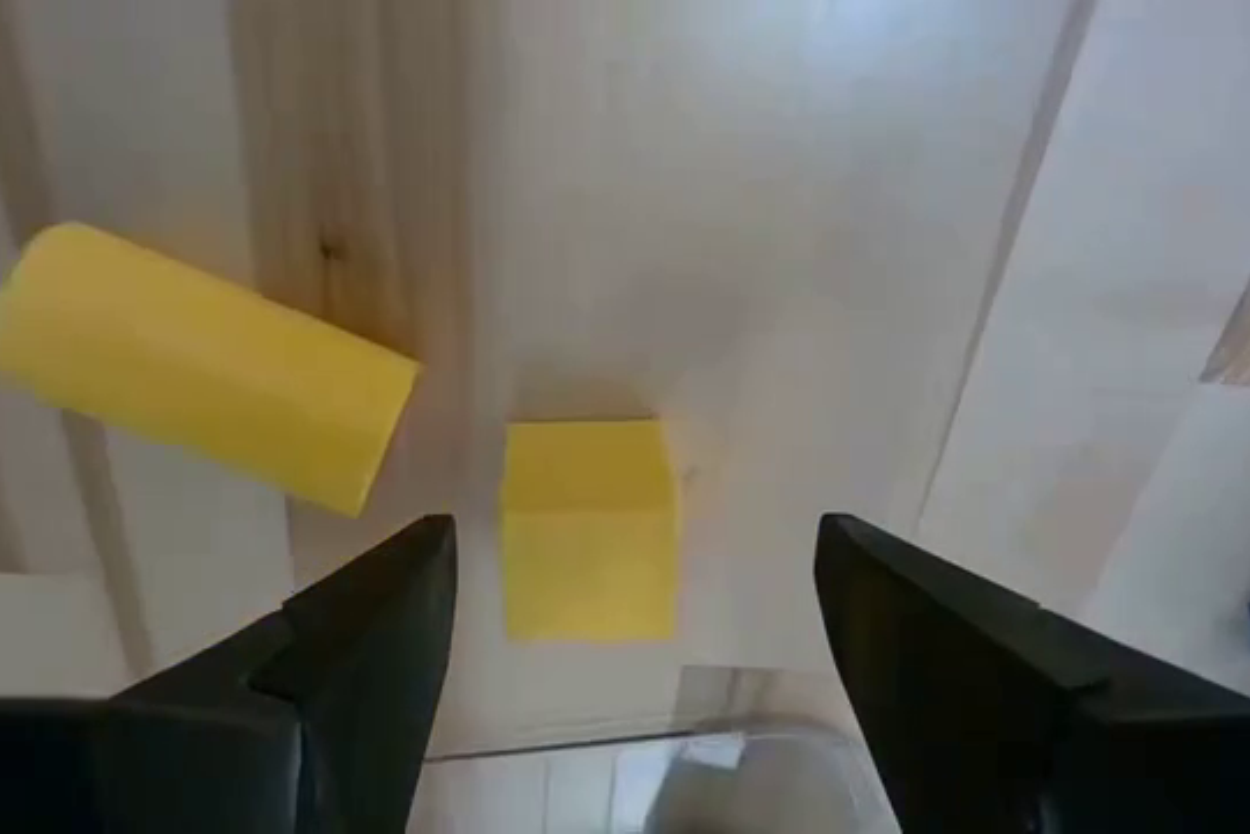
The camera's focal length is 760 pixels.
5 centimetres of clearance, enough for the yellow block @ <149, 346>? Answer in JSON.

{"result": true}

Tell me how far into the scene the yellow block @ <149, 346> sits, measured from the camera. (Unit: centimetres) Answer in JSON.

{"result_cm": 11.6}

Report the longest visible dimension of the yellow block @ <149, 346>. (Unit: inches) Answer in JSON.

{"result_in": 2.4}

